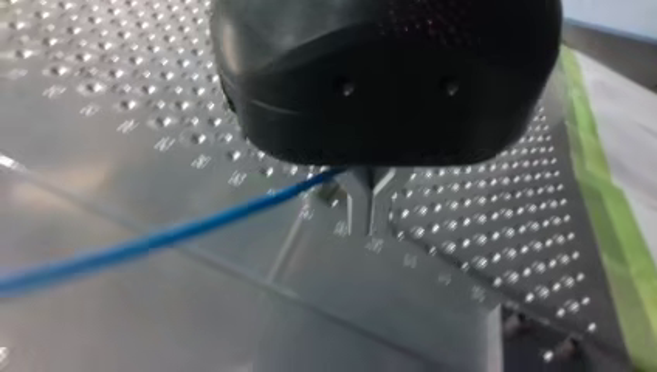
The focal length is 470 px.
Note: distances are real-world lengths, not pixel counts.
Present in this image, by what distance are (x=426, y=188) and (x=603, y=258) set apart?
0.134 m

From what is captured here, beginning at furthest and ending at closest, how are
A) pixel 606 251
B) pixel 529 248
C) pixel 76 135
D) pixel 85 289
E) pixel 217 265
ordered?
pixel 606 251 > pixel 529 248 > pixel 76 135 > pixel 217 265 > pixel 85 289

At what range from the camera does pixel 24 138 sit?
0.208 metres

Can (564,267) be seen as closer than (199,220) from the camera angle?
No

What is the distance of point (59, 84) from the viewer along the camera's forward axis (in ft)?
0.791

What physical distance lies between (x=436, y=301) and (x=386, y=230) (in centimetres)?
4.7

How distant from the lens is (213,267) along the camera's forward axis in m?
0.198

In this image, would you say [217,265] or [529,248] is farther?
[529,248]

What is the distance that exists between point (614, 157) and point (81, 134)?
18.44 inches

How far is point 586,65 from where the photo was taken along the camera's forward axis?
68.1cm

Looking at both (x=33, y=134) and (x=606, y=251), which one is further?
(x=606, y=251)

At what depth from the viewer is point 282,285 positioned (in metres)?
0.204

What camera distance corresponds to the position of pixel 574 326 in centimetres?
25.9

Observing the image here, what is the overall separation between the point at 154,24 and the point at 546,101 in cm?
39.4

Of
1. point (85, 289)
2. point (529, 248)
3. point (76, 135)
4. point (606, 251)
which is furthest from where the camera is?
point (606, 251)

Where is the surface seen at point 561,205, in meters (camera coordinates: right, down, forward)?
(0.170, 0.003, 0.352)

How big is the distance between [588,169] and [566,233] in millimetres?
122

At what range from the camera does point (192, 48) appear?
12.30 inches

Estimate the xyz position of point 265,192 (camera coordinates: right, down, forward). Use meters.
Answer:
(-0.035, -0.004, 0.241)

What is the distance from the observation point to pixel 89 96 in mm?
243

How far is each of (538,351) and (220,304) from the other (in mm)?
154

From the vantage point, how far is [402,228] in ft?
0.862

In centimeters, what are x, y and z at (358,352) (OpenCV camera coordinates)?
(1.0, 6.3, 19.5)
